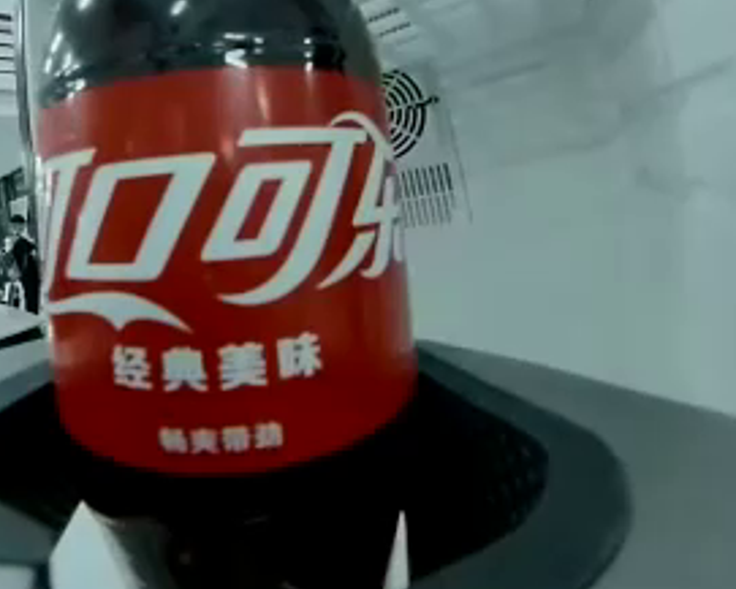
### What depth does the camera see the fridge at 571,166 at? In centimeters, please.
The camera sees the fridge at 571,166 at a depth of 29.7 cm.

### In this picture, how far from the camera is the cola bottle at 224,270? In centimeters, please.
The cola bottle at 224,270 appears at a camera distance of 5.5 cm.

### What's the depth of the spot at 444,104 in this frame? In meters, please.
In camera coordinates, the spot at 444,104 has a depth of 0.306 m.

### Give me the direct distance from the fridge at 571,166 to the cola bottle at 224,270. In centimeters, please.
Straight-line distance, the fridge at 571,166 to the cola bottle at 224,270: 30.9 cm.

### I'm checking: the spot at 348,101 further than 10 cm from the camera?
No

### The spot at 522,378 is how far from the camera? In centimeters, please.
The spot at 522,378 sits 8.1 cm from the camera.

